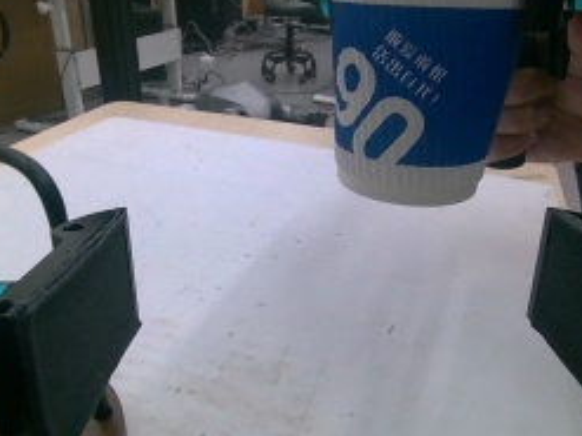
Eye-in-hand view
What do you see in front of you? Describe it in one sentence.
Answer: A hand is holding a blue and white cup above a table with a white surface, with my two dark gripper jaws at the sides and a cluttered room with an office chair behind.
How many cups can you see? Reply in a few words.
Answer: Just one cup.
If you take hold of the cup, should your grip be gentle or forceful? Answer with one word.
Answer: Gentle
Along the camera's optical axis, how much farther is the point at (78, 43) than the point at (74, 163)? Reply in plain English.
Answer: 167.3 centimetres more distance.
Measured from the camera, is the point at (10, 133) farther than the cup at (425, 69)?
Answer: Yep.
